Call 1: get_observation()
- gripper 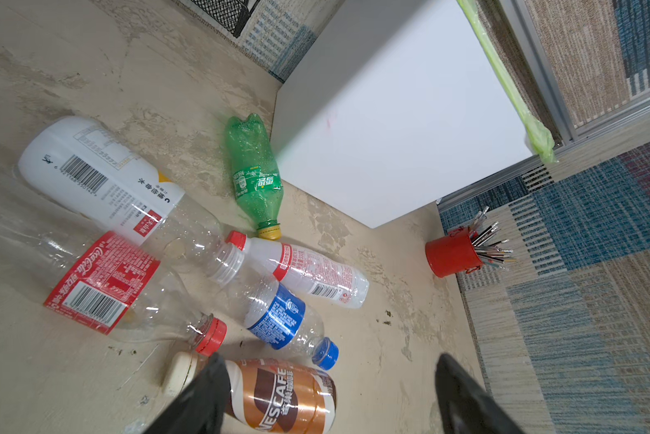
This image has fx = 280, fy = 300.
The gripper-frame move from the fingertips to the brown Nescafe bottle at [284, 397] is 4 centimeters to the left, 18 centimeters down and 10 centimeters forward.
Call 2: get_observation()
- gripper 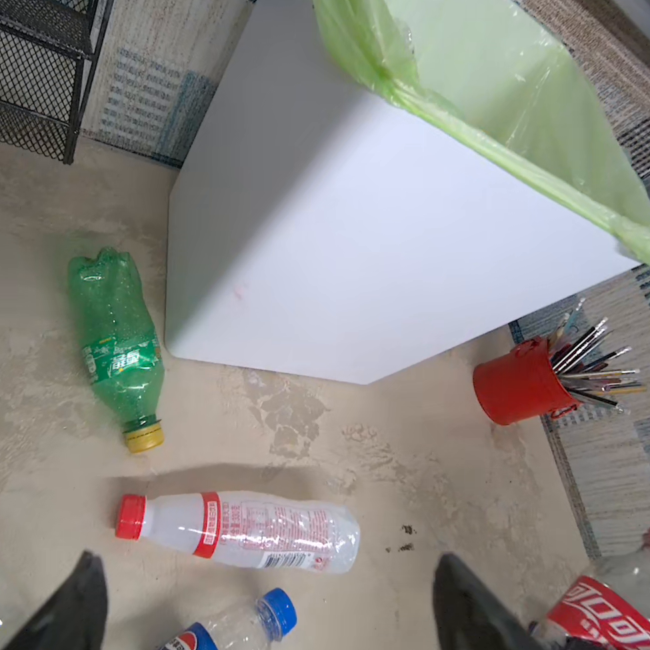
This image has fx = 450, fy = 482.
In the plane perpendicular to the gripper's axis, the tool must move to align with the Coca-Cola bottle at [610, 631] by 26 centimeters to the right and 26 centimeters down.
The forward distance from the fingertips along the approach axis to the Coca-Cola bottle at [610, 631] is 14 centimeters.
